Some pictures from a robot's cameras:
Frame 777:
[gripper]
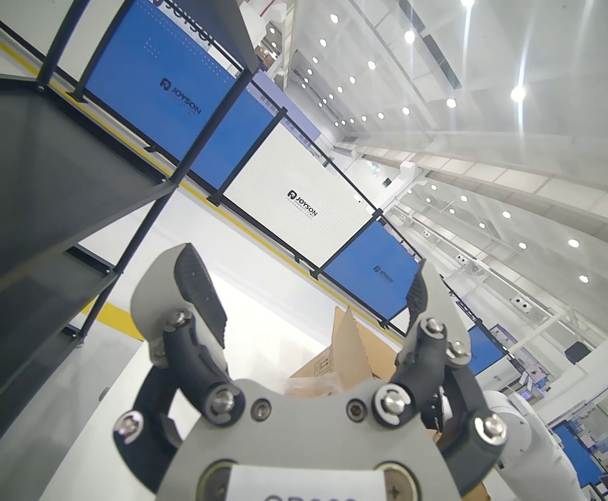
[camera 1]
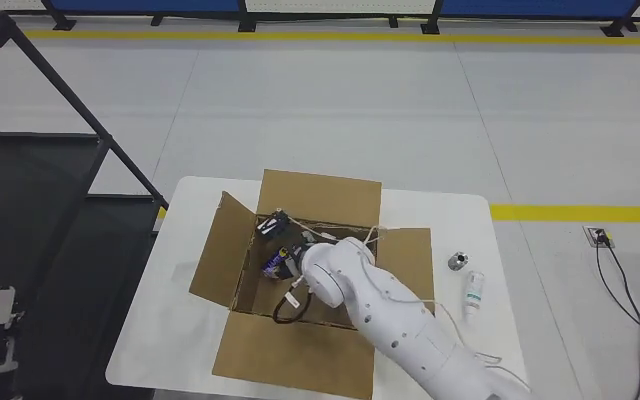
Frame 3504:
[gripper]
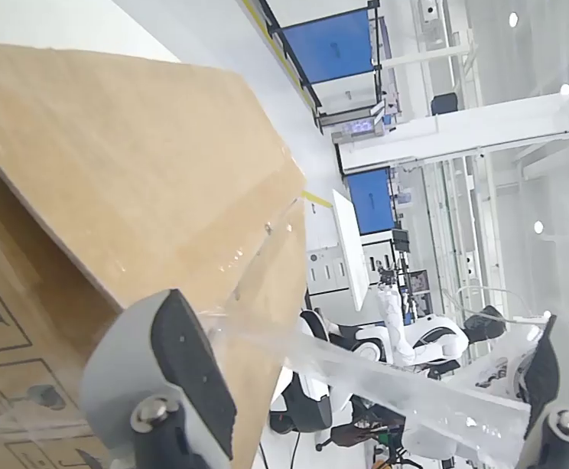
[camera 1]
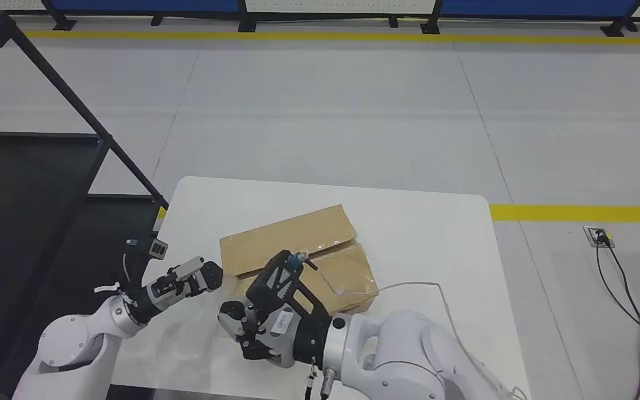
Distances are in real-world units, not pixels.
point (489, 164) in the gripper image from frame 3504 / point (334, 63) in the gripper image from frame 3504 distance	3.35 m
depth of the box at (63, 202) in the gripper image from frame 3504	0.13 m
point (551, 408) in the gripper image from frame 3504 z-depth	0.07 m
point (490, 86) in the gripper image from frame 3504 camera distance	6.17 m
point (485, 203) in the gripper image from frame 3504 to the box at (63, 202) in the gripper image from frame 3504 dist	7.27 m
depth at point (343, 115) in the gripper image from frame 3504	6.22 m
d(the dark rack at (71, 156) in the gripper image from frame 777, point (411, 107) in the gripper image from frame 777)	8.81 m
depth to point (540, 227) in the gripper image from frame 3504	5.82 m
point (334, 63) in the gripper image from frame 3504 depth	4.95 m
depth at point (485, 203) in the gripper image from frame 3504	6.35 m
